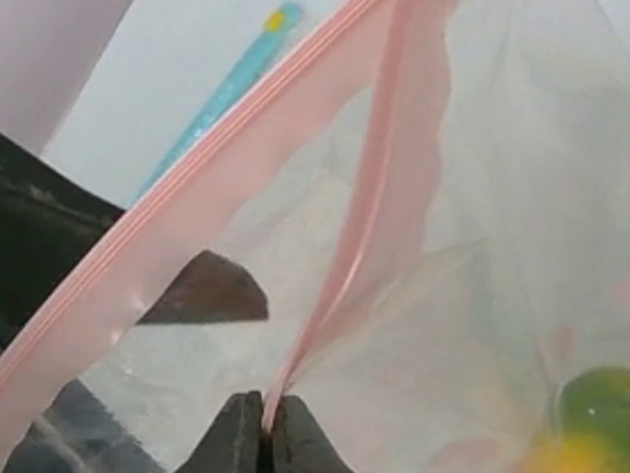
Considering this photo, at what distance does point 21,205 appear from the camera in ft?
0.59

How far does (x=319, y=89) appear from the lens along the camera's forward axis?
153mm

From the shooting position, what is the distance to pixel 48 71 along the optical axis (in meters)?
0.77

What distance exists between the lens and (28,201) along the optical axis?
0.18 metres

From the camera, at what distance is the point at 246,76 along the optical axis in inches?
23.67

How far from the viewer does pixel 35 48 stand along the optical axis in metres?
0.75

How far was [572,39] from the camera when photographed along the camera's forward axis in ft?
1.50

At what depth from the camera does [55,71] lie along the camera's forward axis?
30.36 inches

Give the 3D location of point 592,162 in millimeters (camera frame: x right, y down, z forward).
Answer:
(131, -34, 430)

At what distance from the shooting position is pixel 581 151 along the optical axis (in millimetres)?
432
